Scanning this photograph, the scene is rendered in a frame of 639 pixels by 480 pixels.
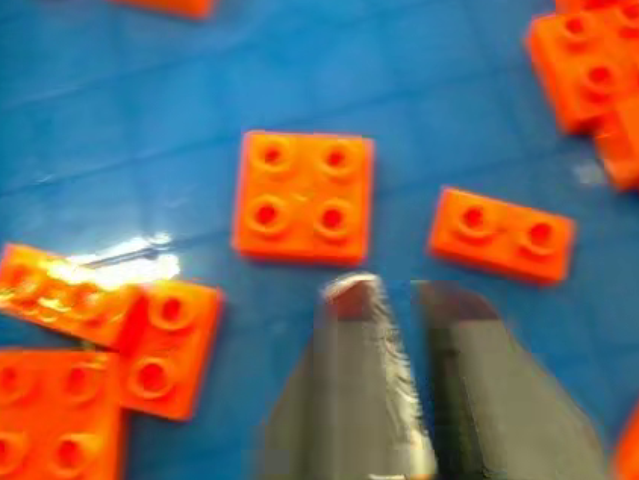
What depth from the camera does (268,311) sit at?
14.3cm

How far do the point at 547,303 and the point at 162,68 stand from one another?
0.388ft

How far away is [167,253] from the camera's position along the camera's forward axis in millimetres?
149

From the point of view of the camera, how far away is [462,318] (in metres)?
0.076

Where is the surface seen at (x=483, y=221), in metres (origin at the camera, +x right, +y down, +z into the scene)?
(0.039, -0.004, 0.142)

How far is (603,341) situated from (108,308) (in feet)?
0.377

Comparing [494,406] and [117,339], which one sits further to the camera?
[117,339]

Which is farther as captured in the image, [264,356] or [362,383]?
[264,356]

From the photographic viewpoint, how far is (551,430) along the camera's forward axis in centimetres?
6.2

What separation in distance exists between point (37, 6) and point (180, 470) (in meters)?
0.134

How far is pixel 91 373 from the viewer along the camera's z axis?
5.08 inches

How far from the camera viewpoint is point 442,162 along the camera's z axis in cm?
15.6

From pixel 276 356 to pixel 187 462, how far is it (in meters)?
0.031

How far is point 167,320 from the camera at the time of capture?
13.7 cm

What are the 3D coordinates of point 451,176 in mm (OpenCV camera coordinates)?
(34, -16, 155)

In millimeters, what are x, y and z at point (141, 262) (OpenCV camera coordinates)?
(-44, 6, 148)

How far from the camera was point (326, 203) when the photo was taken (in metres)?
0.144

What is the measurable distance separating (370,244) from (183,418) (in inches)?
2.37

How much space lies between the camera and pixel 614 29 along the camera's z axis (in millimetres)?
156

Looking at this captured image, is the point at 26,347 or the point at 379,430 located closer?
the point at 379,430

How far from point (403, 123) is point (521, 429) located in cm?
11.0
